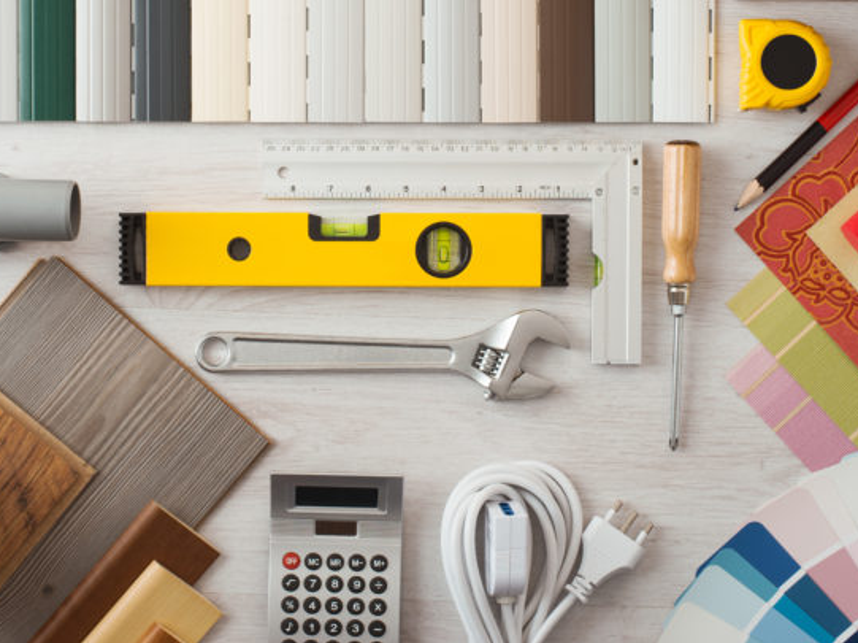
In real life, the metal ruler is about 25 centimetres long.
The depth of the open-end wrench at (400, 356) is 76 centimetres.
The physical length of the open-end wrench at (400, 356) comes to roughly 24 centimetres.
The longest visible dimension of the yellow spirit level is 29 centimetres.
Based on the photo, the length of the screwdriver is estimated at 19 centimetres.
